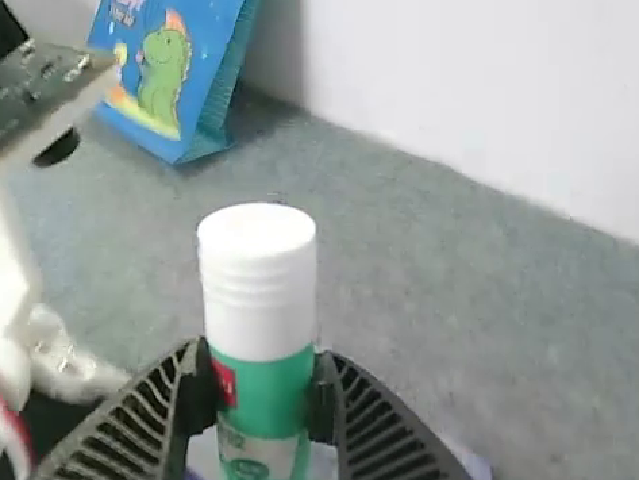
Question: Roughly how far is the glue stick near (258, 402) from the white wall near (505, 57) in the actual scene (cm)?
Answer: 43.1 cm.

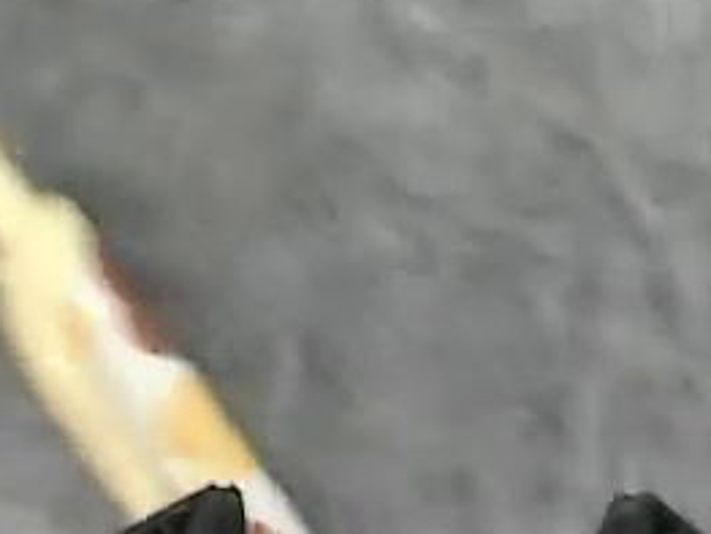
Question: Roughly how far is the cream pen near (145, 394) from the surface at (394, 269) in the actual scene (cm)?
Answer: 3.0 cm.

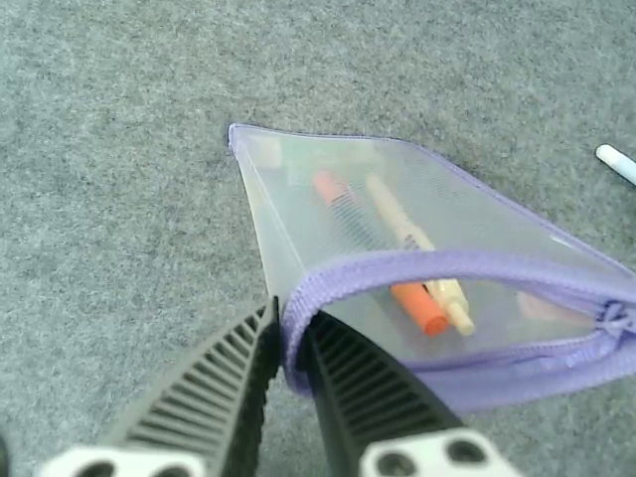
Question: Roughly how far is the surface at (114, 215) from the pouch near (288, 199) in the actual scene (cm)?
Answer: 11.1 cm.

